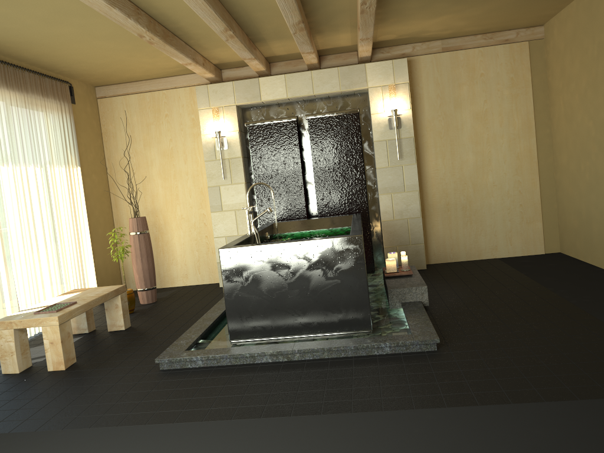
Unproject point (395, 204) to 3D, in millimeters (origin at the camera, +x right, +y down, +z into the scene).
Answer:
(1084, -164, 6062)

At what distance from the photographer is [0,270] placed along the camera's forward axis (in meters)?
4.54

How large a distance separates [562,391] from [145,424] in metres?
2.13

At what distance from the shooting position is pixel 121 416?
288cm

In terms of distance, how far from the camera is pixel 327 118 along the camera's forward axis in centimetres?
608

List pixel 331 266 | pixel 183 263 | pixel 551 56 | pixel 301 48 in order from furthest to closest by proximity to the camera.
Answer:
pixel 183 263 → pixel 551 56 → pixel 301 48 → pixel 331 266

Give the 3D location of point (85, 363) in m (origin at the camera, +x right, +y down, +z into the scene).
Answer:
(-1.63, 1.09, 3.94)

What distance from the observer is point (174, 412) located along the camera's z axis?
2858mm

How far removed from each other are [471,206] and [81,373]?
4.61 metres

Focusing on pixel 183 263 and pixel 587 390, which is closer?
pixel 587 390

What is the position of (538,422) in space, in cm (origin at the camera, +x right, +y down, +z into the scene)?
(106, 91, 233)

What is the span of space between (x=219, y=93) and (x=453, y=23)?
107 inches

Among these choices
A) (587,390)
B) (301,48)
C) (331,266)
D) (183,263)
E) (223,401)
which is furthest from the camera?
(183,263)

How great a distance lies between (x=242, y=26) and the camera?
15.9 feet

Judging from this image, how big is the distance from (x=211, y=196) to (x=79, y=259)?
1629 millimetres

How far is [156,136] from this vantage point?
6633 millimetres

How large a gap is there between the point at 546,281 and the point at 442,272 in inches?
46.9

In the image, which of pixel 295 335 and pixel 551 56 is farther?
pixel 551 56

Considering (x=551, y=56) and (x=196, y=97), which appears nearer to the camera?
(x=551, y=56)

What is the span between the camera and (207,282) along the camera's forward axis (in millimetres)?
6721

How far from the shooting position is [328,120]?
6.08 meters

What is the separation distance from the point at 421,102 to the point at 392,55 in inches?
25.7

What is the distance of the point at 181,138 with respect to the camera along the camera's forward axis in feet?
21.7
